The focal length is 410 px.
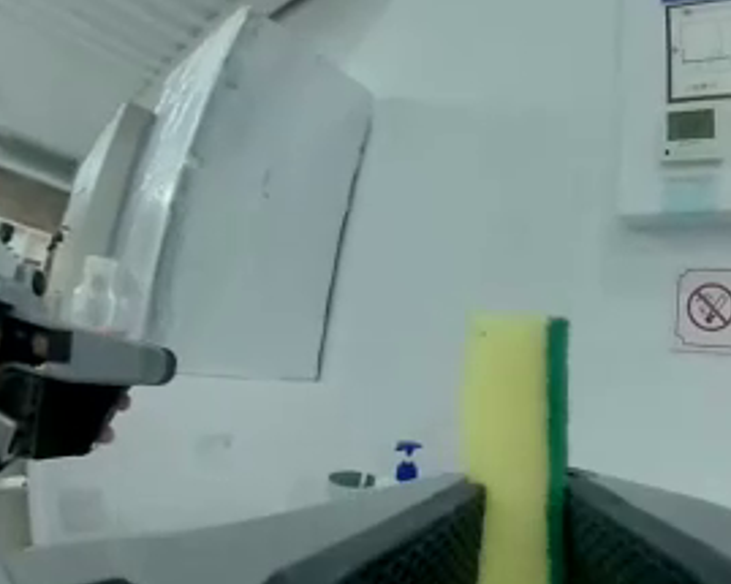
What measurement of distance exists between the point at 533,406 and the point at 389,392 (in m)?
0.69

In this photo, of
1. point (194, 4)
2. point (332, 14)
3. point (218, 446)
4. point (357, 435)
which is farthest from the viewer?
point (194, 4)

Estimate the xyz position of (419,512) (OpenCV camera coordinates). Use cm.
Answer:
(0.9, 5.0, 8.8)

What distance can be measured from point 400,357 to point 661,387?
455 millimetres

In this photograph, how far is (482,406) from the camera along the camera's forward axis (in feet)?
0.33

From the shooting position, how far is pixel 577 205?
0.56 m

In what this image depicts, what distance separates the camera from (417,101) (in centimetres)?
88.6

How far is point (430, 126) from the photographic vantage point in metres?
0.83

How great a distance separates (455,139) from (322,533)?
79.8 cm

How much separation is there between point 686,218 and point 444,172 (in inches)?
18.44

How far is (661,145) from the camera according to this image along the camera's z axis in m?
0.44

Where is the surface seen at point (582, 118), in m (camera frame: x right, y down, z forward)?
(0.345, -0.297, 0.578)

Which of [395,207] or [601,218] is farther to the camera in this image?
[395,207]

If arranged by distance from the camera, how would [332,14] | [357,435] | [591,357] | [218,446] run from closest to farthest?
1. [591,357]
2. [218,446]
3. [357,435]
4. [332,14]

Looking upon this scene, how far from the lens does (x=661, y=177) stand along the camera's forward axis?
43.2 cm

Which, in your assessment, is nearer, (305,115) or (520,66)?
(520,66)

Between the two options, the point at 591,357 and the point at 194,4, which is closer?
the point at 591,357

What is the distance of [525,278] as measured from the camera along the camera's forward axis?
0.61m

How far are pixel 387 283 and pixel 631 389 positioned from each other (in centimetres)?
49.8

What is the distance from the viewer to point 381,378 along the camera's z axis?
787 millimetres

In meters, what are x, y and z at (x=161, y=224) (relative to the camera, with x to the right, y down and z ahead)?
(-0.341, -0.105, 0.703)

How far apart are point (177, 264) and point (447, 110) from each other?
23.08 inches

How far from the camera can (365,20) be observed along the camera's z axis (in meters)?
1.16
